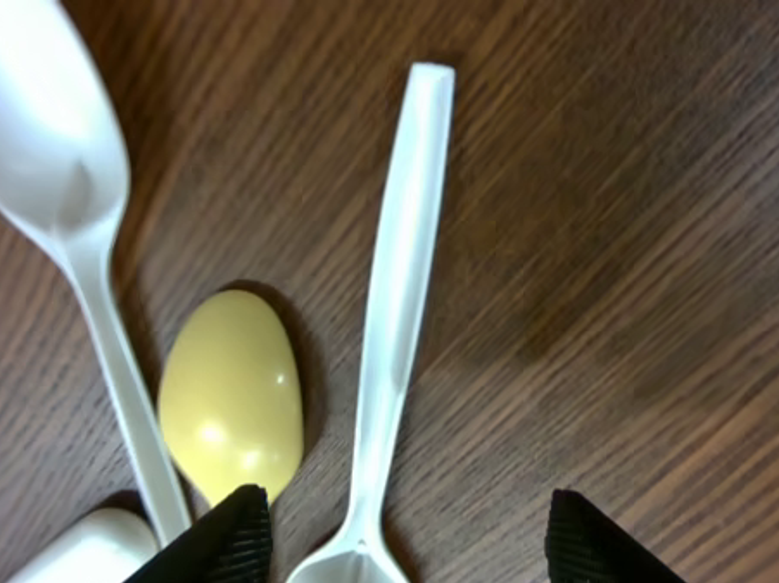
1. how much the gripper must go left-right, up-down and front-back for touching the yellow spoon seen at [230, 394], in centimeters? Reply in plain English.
To land the fingertips on the yellow spoon seen at [230, 394], translate the gripper 3.7 centimeters left, 0.6 centimeters up and 2.7 centimeters forward.
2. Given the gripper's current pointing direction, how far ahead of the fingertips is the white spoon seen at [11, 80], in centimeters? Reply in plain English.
For the fingertips to be even with the white spoon seen at [11, 80], the arm must advance 4.3 centimeters.
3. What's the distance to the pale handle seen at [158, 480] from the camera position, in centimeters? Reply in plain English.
Judging by eye, the pale handle seen at [158, 480] is 14.0 centimeters from the camera.
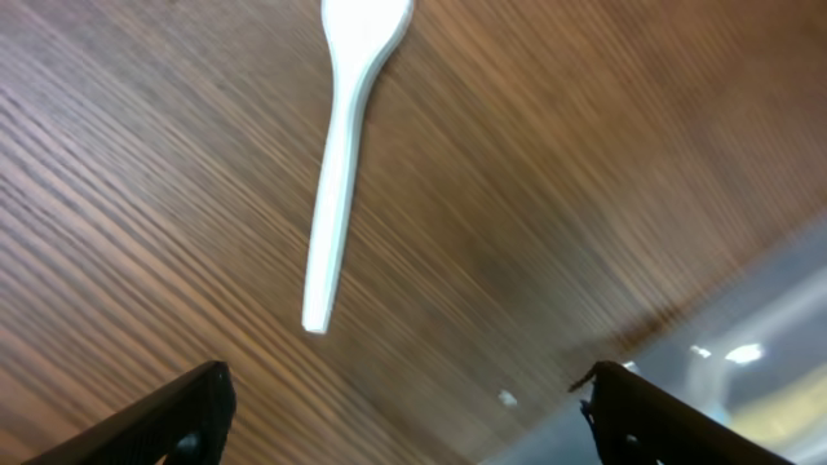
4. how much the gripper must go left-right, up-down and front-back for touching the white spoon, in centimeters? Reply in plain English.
To land the fingertips on the white spoon, translate the gripper 1.6 centimeters left, 7.4 centimeters up and 9.1 centimeters forward.
